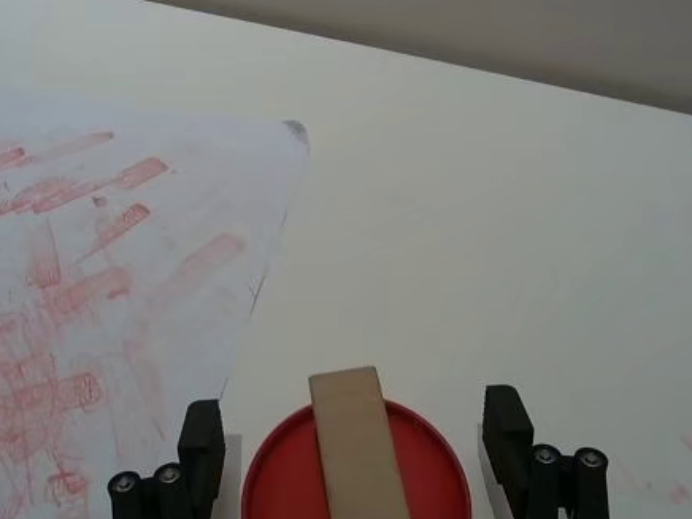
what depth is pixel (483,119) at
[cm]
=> 27.7 cm
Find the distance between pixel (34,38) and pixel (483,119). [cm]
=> 23.3 cm
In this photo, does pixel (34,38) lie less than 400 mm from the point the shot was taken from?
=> yes
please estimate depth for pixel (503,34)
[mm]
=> 289 mm
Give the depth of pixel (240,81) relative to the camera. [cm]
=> 29.8 cm
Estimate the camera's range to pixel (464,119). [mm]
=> 277 mm
